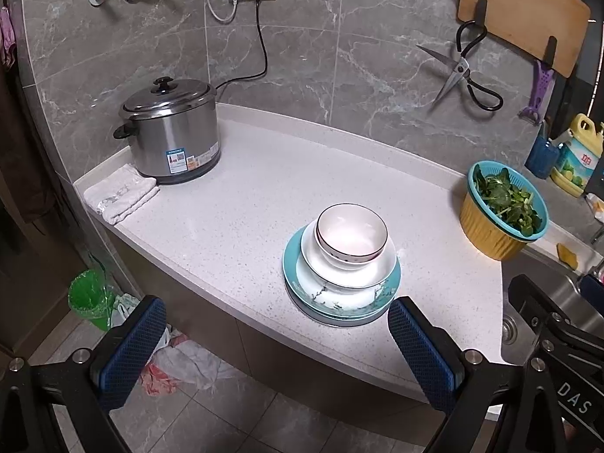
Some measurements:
Someone mistakenly called the bigger of these two the smaller one. Which did they call smaller, the steel cooker or the dark-rimmed white bowl @ 351,232?
Answer: The steel cooker
If you could just squeeze the dark-rimmed white bowl @ 351,232 through an opening, would the steel cooker make it through that same opening?
Answer: No
From the viewpoint of someone looking back toward the camera, is the steel cooker on their left or right?
Answer: Right
